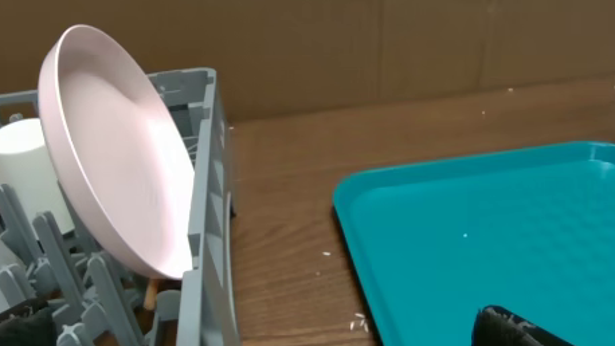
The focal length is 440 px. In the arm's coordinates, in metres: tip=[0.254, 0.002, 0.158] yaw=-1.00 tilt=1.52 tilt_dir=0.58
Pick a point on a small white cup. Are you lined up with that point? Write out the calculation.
Small white cup: at (20, 162)
Going straight down, the gripper lands: below the picture
Offset right in the picture: about -0.196 m
Offset up in the picture: about 0.227 m
Picture right, in the arm's axes = (cos(yaw), sin(yaw)) = (cos(-1.00), sin(-1.00)) = (0.540, -0.841)
Picture up, in the arm's axes = (-sin(yaw), cos(yaw)) = (0.841, 0.540)
Move = offset right * picture right + offset up * picture up = -0.196 * (0.540, -0.841) + 0.227 * (0.841, 0.540) = (0.085, 0.287) m
Target = tip + move = (0.254, 0.002) + (0.085, 0.287) = (0.339, 0.289) m
Length of the move = sqrt(0.085^2 + 0.287^2) = 0.299 m
Lined up (within 0.02 m)? 0.299 >= 0.02, so no
